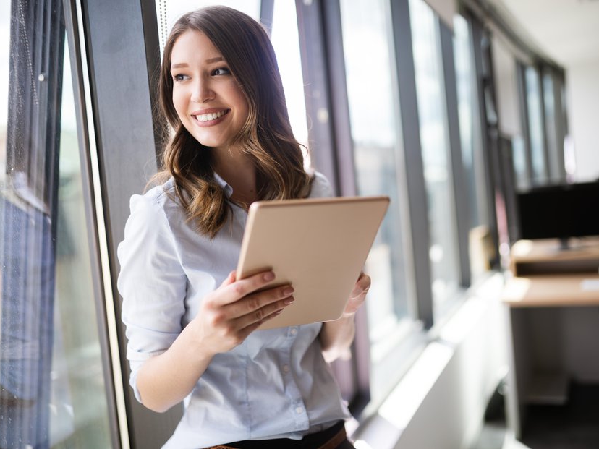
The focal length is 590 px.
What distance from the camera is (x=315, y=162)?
2.33 metres

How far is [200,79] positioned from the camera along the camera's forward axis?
1.10m

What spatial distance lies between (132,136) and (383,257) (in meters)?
2.43

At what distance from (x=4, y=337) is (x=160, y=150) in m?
0.47

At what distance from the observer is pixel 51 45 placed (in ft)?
4.03

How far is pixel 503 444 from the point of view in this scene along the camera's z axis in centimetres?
330

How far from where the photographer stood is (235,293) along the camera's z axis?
2.87 feet

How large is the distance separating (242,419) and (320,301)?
0.28 metres

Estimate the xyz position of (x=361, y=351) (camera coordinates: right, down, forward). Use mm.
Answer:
(265, 546, 2521)

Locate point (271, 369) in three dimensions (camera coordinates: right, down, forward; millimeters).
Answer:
(-54, 281, 1139)

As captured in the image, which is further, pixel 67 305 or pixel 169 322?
pixel 67 305

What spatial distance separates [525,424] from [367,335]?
5.34 ft

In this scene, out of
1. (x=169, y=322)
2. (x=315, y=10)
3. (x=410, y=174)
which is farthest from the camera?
(x=410, y=174)

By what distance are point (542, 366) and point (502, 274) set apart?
1.31 meters

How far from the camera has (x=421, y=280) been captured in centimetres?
364

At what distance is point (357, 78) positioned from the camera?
313 cm

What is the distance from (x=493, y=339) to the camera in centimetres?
437

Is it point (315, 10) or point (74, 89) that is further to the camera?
point (315, 10)

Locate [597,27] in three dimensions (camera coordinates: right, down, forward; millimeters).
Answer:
(3989, -2630, 7811)

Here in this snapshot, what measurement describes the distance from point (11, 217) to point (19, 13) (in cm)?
40

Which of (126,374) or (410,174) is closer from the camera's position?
(126,374)

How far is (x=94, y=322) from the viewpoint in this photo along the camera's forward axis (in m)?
1.31

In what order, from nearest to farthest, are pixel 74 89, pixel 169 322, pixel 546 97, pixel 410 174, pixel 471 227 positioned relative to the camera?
pixel 169 322
pixel 74 89
pixel 410 174
pixel 471 227
pixel 546 97
